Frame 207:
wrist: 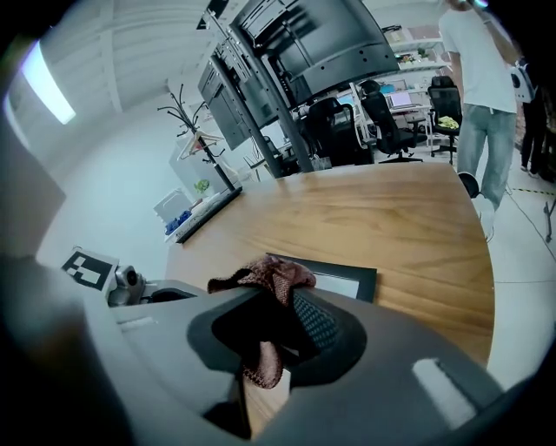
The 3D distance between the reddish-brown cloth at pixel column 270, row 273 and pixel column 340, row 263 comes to 9.1cm.
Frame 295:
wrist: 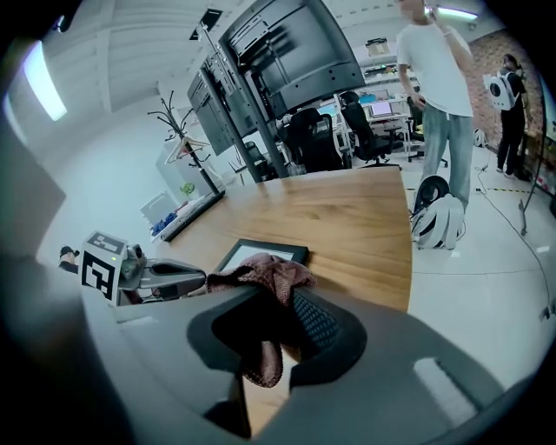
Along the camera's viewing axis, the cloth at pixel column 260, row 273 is 9.8cm out.
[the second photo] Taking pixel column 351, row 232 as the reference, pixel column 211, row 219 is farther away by 31.4cm.
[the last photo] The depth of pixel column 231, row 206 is 51.2cm.
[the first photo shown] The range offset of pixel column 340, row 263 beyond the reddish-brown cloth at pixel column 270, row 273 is 4.0cm.
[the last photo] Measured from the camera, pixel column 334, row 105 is 168.7cm away.
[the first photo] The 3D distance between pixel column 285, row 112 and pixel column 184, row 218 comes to 101.6cm.
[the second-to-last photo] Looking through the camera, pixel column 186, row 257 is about 37.8cm away.
